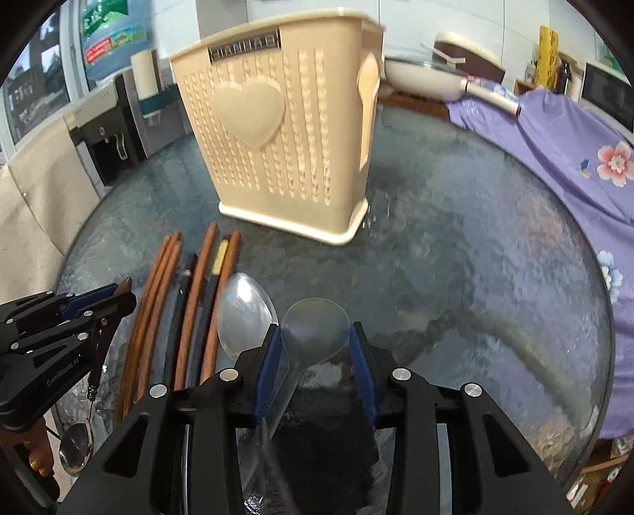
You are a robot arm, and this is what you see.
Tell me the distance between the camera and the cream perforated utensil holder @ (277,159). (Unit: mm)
Approximately 147 millimetres
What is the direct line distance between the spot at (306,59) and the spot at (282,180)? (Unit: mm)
Approximately 87 millimetres
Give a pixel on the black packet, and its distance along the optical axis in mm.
Black packet not found
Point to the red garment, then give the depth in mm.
No red garment in this image
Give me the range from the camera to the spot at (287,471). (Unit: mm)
Approximately 91 millimetres
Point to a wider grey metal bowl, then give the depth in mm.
Not in view
